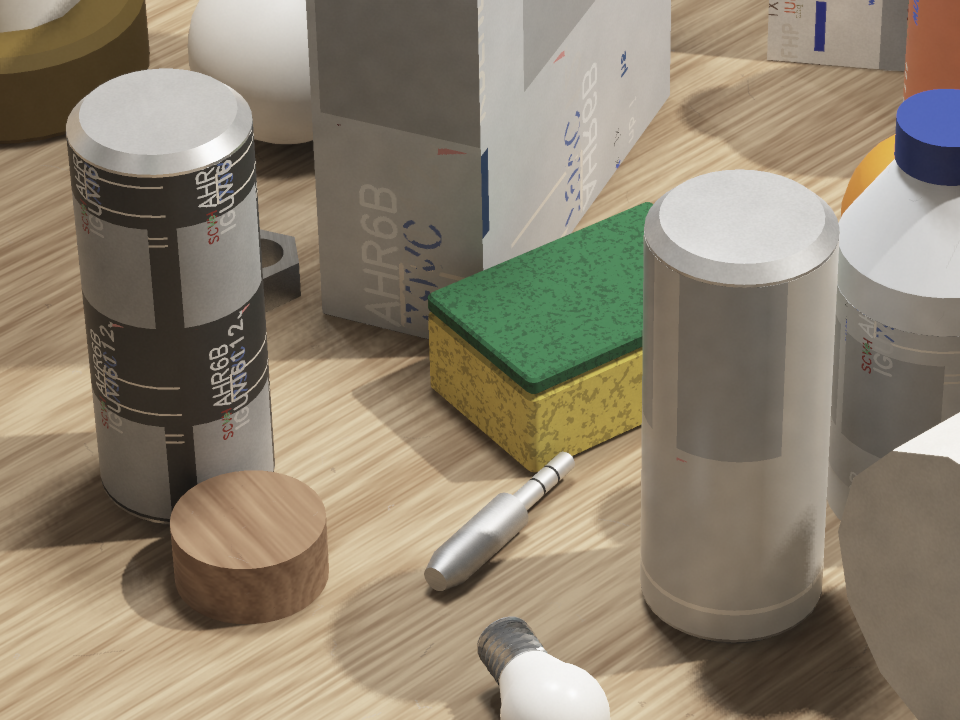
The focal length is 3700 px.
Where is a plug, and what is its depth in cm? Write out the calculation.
Location: (491, 528)
Edges: (486, 505), (513, 535)
Size in the image = sqrt((513 - 486)**2 + (535 - 505)**2) = 40 px
Actual size ~ 1.2 cm
Distance from the camera = focal length * actual size / size in the image = 3700 * 1.2 / 40 = 111.0 cm
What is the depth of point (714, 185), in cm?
101.5
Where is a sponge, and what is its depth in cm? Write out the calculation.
Location: (548, 342)
Edges: (524, 253), (603, 441)
Size in the image = sqrt((603 - 524)**2 + (441 - 253)**2) = 204 px
Actual size ~ 6.6 cm
Distance from the camera = focal length * actual size / size in the image = 3700 * 6.6 / 204 = 119.7 cm
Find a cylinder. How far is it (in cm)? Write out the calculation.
Location: (249, 547)
Edges: (172, 553), (327, 540)
Size in the image = sqrt((327 - 172)**2 + (553 - 540)**2) = 156 px
Actual size ~ 4.5 cm
Distance from the camera = focal length * actual size / size in the image = 3700 * 4.5 / 156 = 106.7 cm
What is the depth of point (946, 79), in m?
1.235
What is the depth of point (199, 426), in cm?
108.6
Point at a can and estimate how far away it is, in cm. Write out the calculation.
Location: (736, 403)
Edges: (729, 642), (743, 170)
Size in the image = sqrt((743 - 729)**2 + (642 - 170)**2) = 472 px
Actual size ~ 13.9 cm
Distance from the camera = focal length * actual size / size in the image = 3700 * 13.9 / 472 = 109.0 cm
